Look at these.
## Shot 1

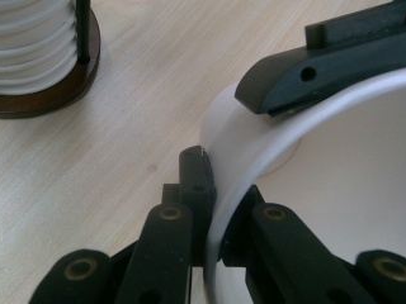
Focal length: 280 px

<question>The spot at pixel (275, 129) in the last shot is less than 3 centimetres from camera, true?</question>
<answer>no</answer>
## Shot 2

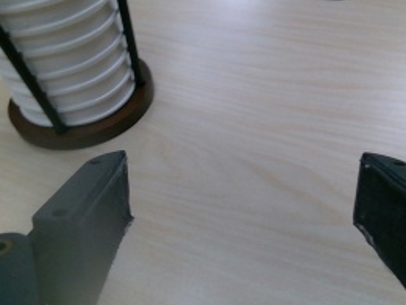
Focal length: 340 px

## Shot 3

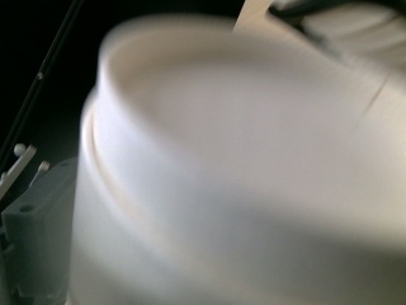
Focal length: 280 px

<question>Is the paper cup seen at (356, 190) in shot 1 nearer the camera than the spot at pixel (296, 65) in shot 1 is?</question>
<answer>no</answer>
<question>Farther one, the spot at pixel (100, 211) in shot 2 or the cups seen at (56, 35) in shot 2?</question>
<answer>the cups seen at (56, 35) in shot 2</answer>
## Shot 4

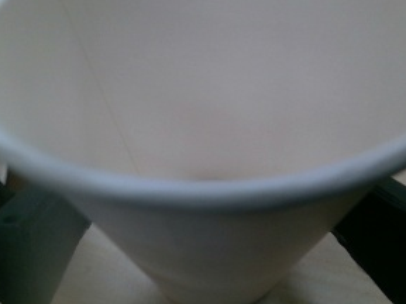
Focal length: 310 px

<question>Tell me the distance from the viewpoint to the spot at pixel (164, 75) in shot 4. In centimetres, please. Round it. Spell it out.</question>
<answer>eleven centimetres</answer>
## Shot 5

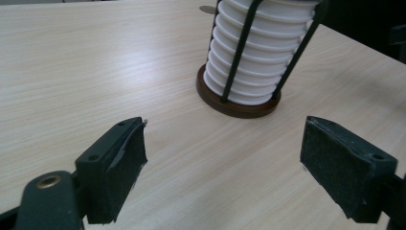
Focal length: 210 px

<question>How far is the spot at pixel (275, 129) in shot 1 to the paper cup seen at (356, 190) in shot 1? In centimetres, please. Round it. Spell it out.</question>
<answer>eleven centimetres</answer>
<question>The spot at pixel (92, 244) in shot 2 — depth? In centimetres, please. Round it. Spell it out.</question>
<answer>seven centimetres</answer>
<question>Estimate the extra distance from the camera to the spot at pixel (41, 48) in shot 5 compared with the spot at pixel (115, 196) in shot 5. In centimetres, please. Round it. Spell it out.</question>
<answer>nineteen centimetres</answer>
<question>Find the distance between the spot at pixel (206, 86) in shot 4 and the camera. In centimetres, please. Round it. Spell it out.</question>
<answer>eleven centimetres</answer>
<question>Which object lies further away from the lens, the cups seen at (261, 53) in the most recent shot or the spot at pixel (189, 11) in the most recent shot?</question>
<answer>the spot at pixel (189, 11) in the most recent shot</answer>
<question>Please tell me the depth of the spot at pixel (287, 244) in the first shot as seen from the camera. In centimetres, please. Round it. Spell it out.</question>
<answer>six centimetres</answer>
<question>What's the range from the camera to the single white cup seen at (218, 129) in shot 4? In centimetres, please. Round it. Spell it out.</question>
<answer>thirteen centimetres</answer>
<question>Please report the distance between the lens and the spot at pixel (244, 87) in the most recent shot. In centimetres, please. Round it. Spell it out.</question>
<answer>twenty-one centimetres</answer>
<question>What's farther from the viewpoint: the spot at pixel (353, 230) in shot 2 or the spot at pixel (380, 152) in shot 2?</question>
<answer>the spot at pixel (380, 152) in shot 2</answer>
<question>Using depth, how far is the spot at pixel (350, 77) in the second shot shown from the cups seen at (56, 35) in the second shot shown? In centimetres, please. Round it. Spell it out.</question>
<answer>twenty centimetres</answer>
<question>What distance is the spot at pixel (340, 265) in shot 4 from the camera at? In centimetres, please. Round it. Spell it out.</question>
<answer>thirteen centimetres</answer>
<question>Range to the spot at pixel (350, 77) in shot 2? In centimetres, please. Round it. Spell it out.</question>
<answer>twenty-five centimetres</answer>
